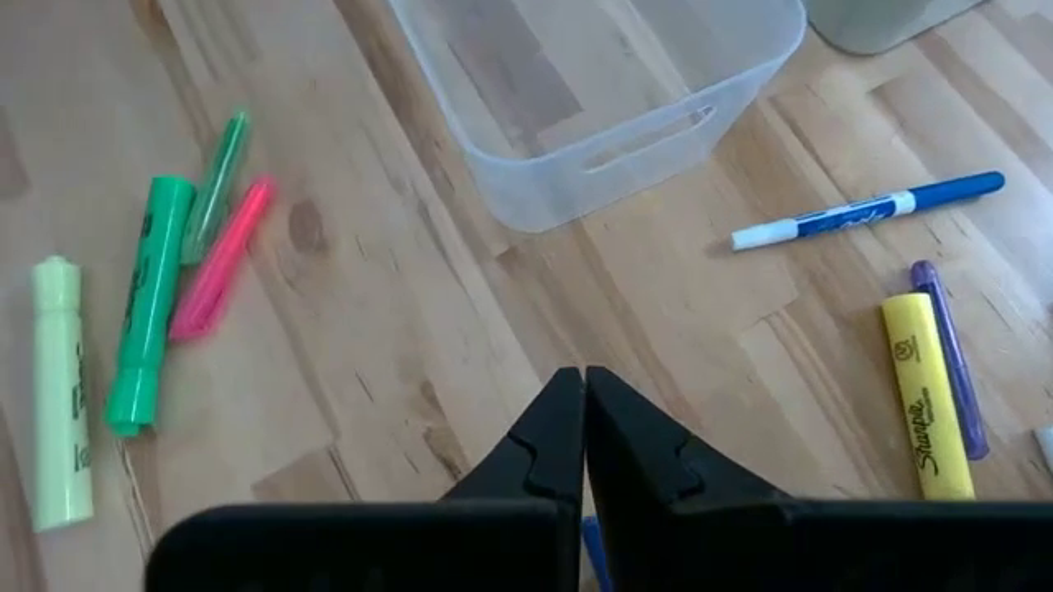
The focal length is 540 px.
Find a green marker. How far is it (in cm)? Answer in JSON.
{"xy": [152, 293], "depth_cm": 23.9}
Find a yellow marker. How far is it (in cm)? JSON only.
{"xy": [938, 446], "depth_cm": 21.8}
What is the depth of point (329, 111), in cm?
28.2
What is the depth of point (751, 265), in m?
0.254
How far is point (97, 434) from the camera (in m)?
0.236
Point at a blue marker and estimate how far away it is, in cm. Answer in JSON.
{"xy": [897, 204], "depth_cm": 25.1}
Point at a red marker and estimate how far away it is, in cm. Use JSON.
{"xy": [203, 301], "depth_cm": 24.4}
